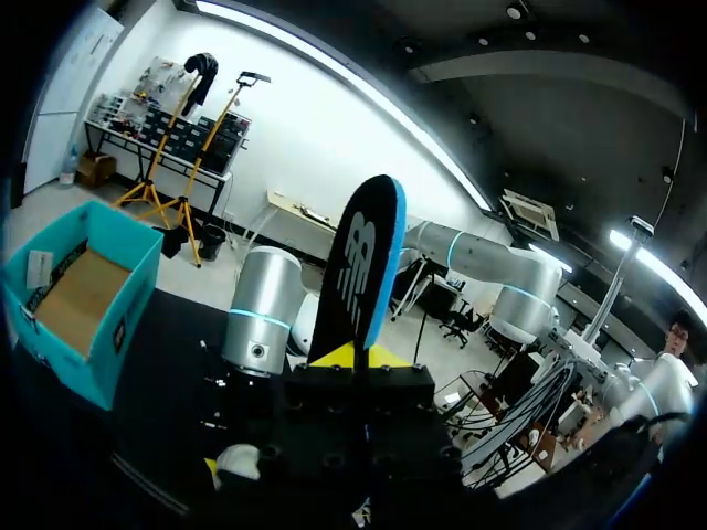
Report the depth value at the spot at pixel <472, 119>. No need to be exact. About 280 centimeters from the camera.
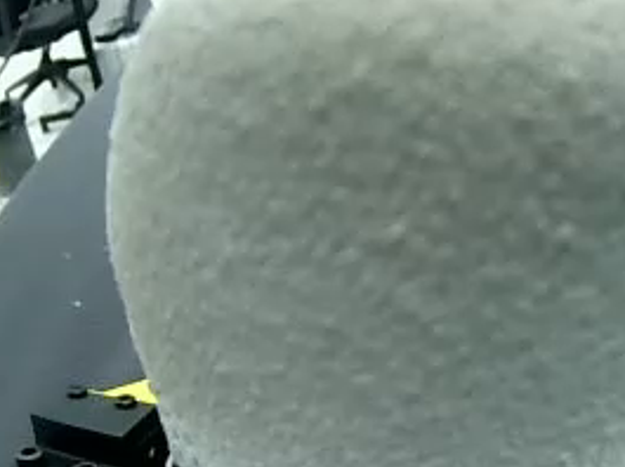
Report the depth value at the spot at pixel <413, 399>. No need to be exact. About 4 centimeters from the camera.
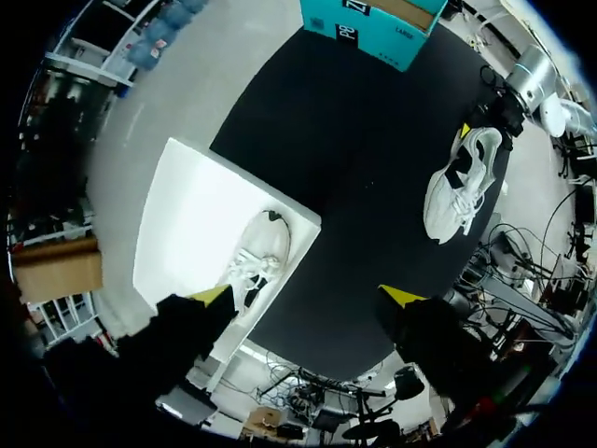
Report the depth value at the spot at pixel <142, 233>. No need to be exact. About 32 centimeters from the camera.
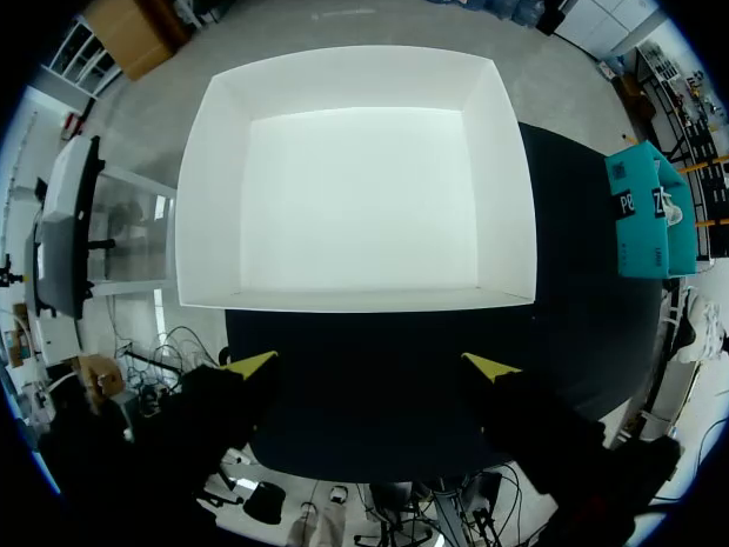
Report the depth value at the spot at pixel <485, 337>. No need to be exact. About 35 centimeters from the camera.
